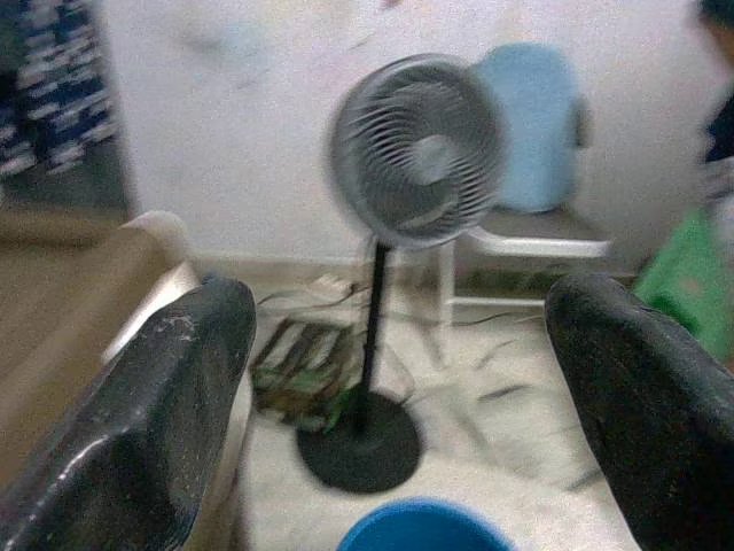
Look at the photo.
Question: Is it the case that the spot at pixel x=420, y=241 is closer to the camera than the spot at pixel x=91, y=270?
Answer: No.

Question: Give the depth of the spot at pixel x=484, y=167 relative to the camera. Use a full sentence.
Answer: The camera sees the spot at pixel x=484, y=167 at a depth of 0.678 metres.

Question: Which one is more distant from the lens: the spot at pixel x=586, y=328 or the spot at pixel x=296, y=348? Use a full sentence.
Answer: When the spot at pixel x=586, y=328 and the spot at pixel x=296, y=348 are compared by camera distance, the farther is the spot at pixel x=296, y=348.

